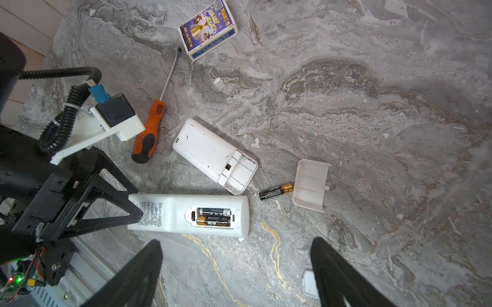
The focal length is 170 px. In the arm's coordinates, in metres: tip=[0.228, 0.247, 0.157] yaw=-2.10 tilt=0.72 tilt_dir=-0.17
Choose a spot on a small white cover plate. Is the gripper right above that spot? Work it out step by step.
Small white cover plate: at (310, 185)
Spot straight below the gripper: (264, 212)
Error right in the image: about 0.058 m
Error up in the image: about 0.033 m
Image right, in the arm's axes = (cos(yaw), sin(yaw)) = (cos(-2.10), sin(-2.10)) = (-0.505, -0.863)
Image up, in the arm's axes = (-sin(yaw), cos(yaw)) = (0.863, -0.505)
Move = error right * image right + error up * image up = 0.058 * (-0.505, -0.863) + 0.033 * (0.863, -0.505) = (-0.001, -0.067) m
Goal = tip + move = (0.228, 0.247) + (-0.001, -0.067) = (0.227, 0.180) m
Length of the move = sqrt((-0.001)^2 + (-0.067)^2) = 0.067 m
Lined up (within 0.02 m)? 0.067 >= 0.02, so no
